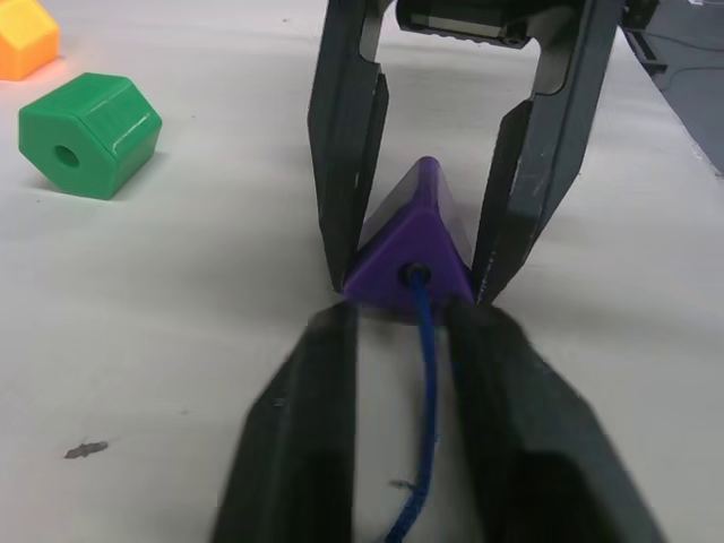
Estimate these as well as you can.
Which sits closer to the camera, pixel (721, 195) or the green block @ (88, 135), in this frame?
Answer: The green block @ (88, 135).
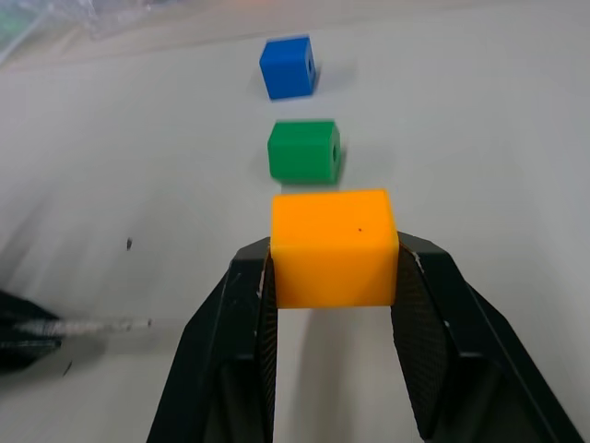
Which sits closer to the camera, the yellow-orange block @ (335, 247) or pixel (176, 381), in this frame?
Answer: Pixel (176, 381).
